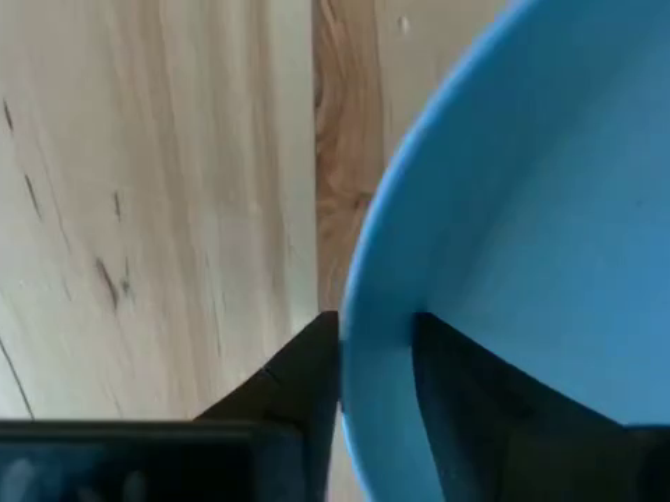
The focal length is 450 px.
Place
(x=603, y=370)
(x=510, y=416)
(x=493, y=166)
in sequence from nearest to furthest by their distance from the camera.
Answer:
(x=510, y=416)
(x=493, y=166)
(x=603, y=370)

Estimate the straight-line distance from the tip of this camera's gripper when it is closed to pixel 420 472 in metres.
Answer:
0.036

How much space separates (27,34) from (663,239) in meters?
0.145

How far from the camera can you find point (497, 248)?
103 mm

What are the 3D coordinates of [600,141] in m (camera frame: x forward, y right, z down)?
(0.094, 0.056, -0.023)

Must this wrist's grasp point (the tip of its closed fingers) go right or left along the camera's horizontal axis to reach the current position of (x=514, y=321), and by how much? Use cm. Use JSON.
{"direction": "right", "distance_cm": 3.3}

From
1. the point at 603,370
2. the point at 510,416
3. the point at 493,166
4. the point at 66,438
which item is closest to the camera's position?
the point at 66,438

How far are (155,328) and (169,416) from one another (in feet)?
0.096

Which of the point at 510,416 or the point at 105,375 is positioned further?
the point at 105,375

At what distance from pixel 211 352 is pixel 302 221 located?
0.044 m

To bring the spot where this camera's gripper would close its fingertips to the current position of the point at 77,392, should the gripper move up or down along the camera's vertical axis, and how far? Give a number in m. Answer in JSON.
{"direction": "down", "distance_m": 0.019}

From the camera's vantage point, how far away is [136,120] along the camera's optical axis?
9.7cm

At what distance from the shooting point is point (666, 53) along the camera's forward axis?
0.087 meters

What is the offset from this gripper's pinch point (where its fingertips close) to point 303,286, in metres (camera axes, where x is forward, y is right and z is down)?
(0.004, -0.019, -0.011)

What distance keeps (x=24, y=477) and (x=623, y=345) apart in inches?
4.99

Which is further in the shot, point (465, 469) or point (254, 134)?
point (254, 134)

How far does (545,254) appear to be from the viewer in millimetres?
104

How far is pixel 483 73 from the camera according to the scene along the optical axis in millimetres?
83

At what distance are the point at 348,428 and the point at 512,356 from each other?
0.156 ft

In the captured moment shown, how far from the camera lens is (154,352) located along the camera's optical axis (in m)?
0.119

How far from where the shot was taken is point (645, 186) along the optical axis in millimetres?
99

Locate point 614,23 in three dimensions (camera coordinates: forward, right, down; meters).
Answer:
(0.084, 0.053, -0.043)

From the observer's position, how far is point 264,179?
0.103 metres

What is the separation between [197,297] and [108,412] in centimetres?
4.6

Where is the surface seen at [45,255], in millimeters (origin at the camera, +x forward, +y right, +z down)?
(108, -69, 1)

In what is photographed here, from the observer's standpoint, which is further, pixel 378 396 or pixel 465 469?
pixel 378 396

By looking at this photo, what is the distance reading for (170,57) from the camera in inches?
3.64
